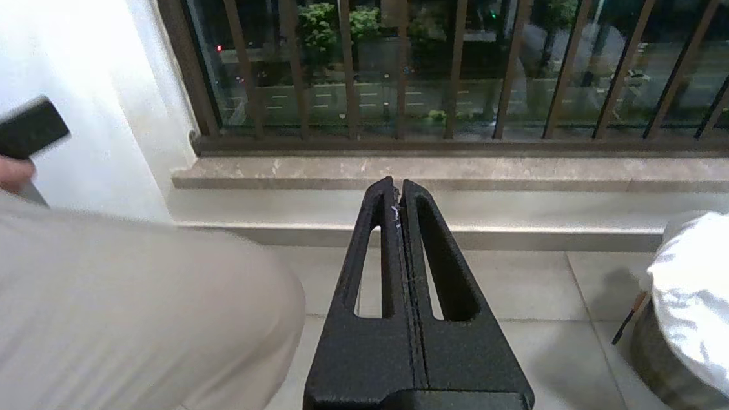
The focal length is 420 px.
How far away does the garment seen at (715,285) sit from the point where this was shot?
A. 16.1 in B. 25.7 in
B

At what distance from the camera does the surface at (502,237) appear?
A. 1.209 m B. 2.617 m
A

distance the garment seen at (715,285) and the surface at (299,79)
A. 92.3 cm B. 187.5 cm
A

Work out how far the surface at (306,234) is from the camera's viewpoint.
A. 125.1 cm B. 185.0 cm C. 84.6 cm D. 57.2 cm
A

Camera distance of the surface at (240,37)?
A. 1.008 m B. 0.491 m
A

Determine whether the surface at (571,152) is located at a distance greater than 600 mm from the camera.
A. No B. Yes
B

